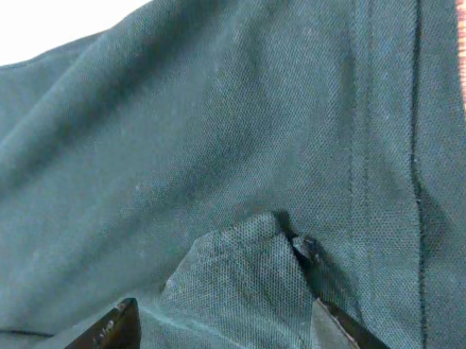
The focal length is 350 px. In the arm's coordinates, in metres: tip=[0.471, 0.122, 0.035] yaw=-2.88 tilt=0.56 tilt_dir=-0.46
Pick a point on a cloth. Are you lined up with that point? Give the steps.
Cloth: pixel (244, 120)
Going straight down, the gripper lands at: (275, 278)
Error right in the picture ≈ -0.017 m
Error up in the picture ≈ 0.059 m
Picture right, in the arm's axes = (cos(yaw), sin(yaw)) = (cos(-2.88), sin(-2.88)) = (-0.966, -0.259)
Picture up, in the arm's axes = (-sin(yaw), cos(yaw)) = (0.259, -0.966)
Move = error right × picture right + error up × picture up = -0.017 × (-0.966, -0.259) + 0.059 × (0.259, -0.966) = (0.032, -0.053) m
New position = tip + move = (0.471, 0.122) + (0.032, -0.053) = (0.503, 0.069) m
Length of the move = √(0.032² + (-0.053)²) = 0.062 m
Lined up (within 0.02 m)? 0.062 ≥ 0.02, so no
